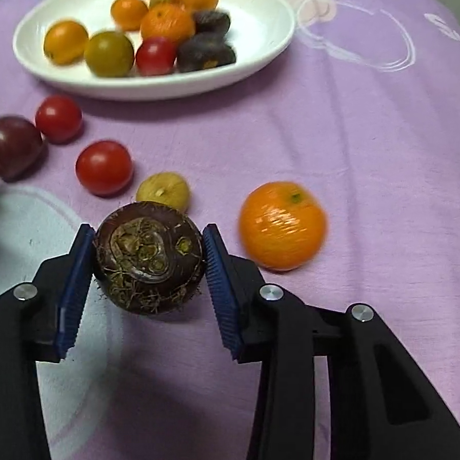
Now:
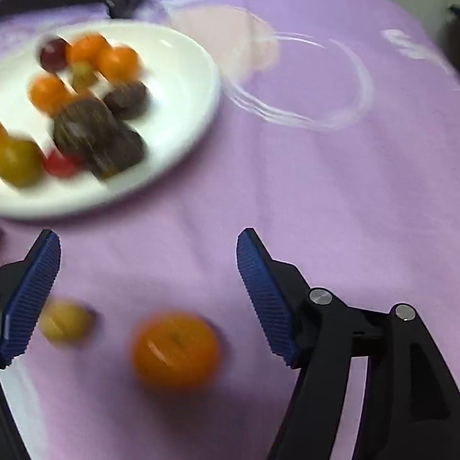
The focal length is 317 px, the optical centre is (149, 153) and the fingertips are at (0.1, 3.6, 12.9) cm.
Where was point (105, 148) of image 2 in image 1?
[197, 48]
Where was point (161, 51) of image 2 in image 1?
out of view
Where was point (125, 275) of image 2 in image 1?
[219, 159]
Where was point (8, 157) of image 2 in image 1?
[101, 45]
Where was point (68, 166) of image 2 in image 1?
[161, 59]
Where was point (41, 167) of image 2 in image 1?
[133, 58]
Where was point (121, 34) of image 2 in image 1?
out of view
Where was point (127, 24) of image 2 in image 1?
out of view
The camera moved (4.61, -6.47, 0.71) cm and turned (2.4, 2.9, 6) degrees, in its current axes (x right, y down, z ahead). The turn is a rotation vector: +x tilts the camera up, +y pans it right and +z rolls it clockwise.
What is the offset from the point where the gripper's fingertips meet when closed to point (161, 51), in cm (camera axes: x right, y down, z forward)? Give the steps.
Same point in image 1: out of view, so can't triangulate
Depth by eye ~ 30.3 cm
Right of the camera ~ 1.2 cm
Down from the camera ~ -10.2 cm
From the fingertips = (right, down, depth) - fingertips = (1.2, -10.2, 30.3) - (0.1, 3.6, 12.9) = (1.1, -13.8, 17.4) cm
Between the fingers? no
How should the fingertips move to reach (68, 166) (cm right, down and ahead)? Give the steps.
Same point in image 1: (161, 59)
Lens distortion: small
Without the rotation = (161, 59) rotated by (-2.4, -2.9, -6) degrees = (136, 73)
Parallax in y = 73 - 166 = -93 px
Pixels from centre = 73 - 153 = -80 px
Depth = (focal length * move down - pixels from centre * move ahead) / parallax = (317 * (-6.47) - (-80) * 0.71) / (-93) = (-2050.99 - (-56.8)) / (-93) = -1994.19 / (-93) = 21.4 cm
Right of the camera = (x - centre x) * depth / focal length = (68 - 149) * 21.4 / 317 = -5.5 cm
Down from the camera = (y - centre y) * depth / focal length = (166 - 153) * 21.4 / 317 = 0.9 cm
From the fingertips = (right, down, depth) - fingertips = (-5.5, 0.9, 21.4) - (0.1, 3.6, 12.9) = (-5.6, -2.7, 8.5) cm
Between the fingers? no
